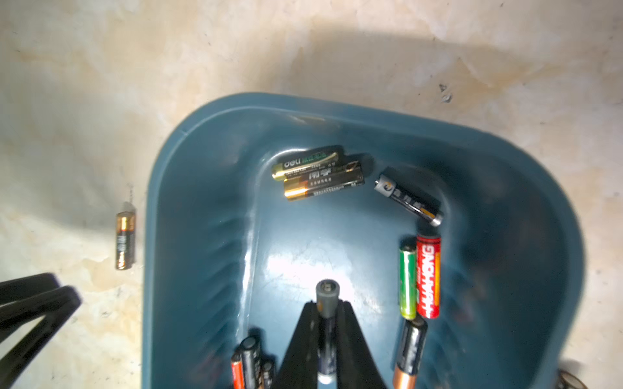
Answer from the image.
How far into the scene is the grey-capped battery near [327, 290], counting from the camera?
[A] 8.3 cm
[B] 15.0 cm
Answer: [A] 8.3 cm
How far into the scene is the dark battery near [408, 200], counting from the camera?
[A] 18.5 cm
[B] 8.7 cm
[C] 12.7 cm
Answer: [C] 12.7 cm
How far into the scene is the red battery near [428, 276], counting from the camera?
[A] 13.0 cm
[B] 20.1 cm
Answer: [A] 13.0 cm
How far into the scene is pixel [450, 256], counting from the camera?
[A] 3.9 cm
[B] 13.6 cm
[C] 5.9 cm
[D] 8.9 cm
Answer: [B] 13.6 cm
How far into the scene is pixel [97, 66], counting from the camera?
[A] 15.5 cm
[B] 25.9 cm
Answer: [A] 15.5 cm
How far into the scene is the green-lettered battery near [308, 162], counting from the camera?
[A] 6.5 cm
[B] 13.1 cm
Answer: [B] 13.1 cm
